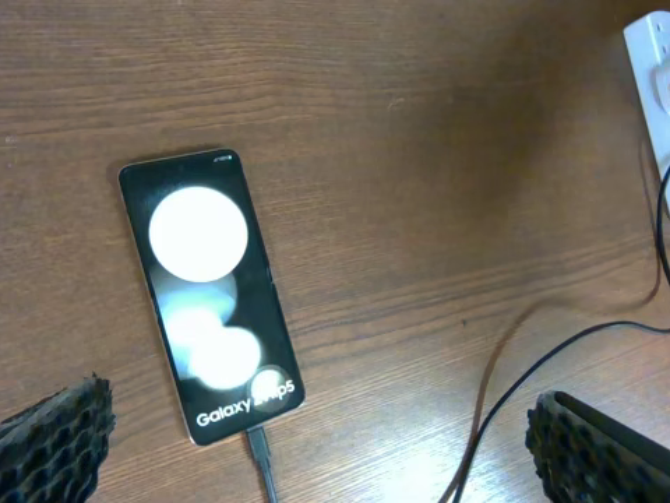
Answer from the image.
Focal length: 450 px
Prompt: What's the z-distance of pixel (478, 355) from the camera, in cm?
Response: Its depth is about 34.1 cm.

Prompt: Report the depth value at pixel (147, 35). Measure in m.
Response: About 0.279 m from the camera.

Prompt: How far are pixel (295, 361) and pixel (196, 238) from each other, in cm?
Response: Close to 9.6 cm.

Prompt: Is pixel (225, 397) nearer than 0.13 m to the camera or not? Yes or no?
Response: No

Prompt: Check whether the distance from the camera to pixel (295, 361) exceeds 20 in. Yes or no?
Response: No

